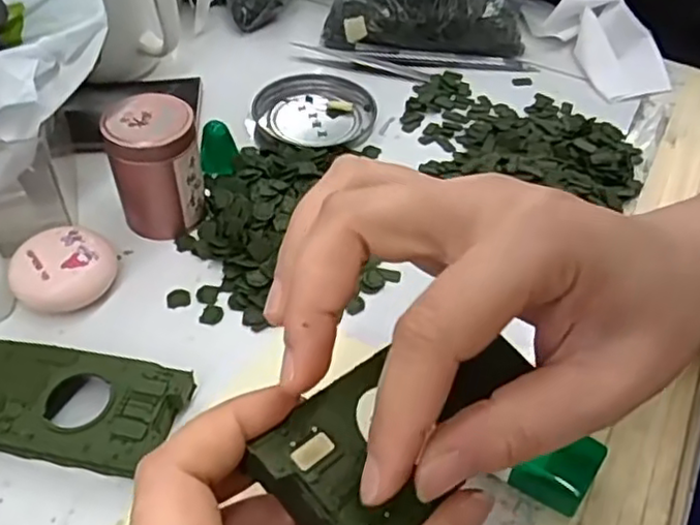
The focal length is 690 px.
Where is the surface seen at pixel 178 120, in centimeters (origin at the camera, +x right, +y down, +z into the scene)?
(-8.5, -7.0, 34.2)

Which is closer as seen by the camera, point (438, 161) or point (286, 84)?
point (438, 161)

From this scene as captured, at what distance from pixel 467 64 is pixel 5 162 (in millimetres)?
318

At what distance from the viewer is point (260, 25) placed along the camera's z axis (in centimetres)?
52.9

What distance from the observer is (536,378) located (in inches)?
7.11

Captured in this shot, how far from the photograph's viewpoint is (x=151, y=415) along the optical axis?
281 mm

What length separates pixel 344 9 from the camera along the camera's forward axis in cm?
50.3

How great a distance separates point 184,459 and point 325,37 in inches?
16.21

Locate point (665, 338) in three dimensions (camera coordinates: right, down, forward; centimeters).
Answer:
(8.5, 2.1, 18.4)

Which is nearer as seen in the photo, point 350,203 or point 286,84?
point 350,203

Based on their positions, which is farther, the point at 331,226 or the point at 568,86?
the point at 568,86

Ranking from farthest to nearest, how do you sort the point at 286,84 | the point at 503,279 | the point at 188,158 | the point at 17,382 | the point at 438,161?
the point at 286,84
the point at 438,161
the point at 188,158
the point at 17,382
the point at 503,279

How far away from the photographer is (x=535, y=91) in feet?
1.601

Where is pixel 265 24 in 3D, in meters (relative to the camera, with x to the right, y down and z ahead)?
(-0.065, -0.184, 0.532)

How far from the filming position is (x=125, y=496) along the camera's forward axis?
0.913 feet

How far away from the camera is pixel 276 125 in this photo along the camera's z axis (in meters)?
0.448

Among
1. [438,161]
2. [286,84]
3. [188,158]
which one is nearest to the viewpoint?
[188,158]

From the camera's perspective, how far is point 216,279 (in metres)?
0.355

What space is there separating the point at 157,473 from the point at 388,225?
0.268 feet

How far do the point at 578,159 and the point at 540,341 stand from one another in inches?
10.37

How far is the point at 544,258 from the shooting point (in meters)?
0.166

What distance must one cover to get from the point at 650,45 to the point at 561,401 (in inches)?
16.90

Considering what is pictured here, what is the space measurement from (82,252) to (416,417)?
23.0 cm
